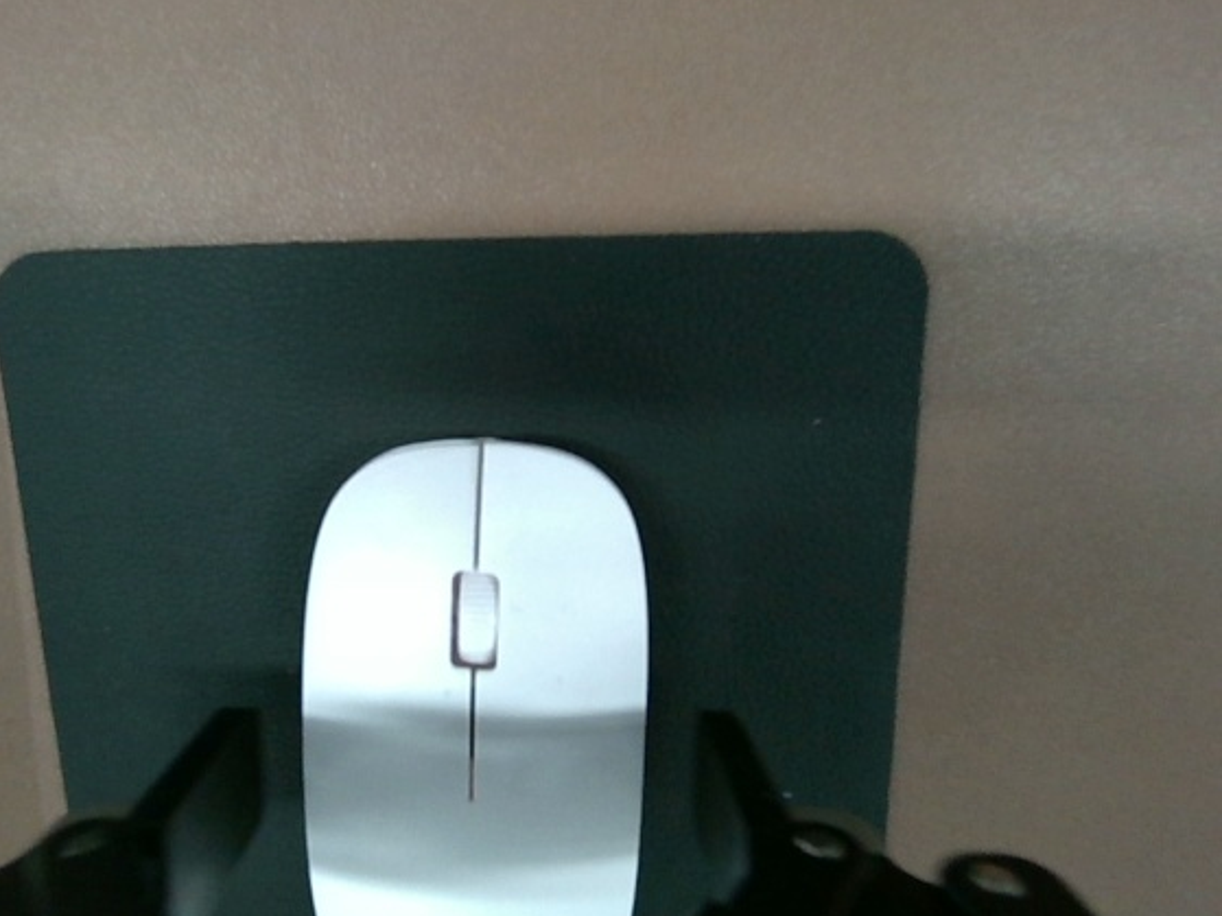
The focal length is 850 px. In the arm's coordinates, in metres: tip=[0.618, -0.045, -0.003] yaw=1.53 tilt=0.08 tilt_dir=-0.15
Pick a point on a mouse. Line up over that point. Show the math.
Mouse: pixel (475, 667)
Going straight down, the gripper lands at: (476, 766)
Offset right in the picture ≈ 0.002 m
Offset up in the picture ≈ 0.029 m
Picture right, in the arm's axes = (cos(yaw), sin(yaw)) = (cos(1.53), sin(1.53)) = (0.041, 0.999)
Picture up, in the arm's axes = (-sin(yaw), cos(yaw)) = (-0.999, 0.041)
Move = offset right × picture right + offset up × picture up = 0.002 × (0.041, 0.999) + 0.029 × (-0.999, 0.041) = (-0.029, 0.003) m
Goal = tip + move = (0.618, -0.045) + (-0.029, 0.003) = (0.589, -0.042) m
Distance to move = √((-0.029)² + 0.003²) = 0.029 m
Lined up to begin with (within 0.02 m)? 0.029 ≥ 0.02, so no
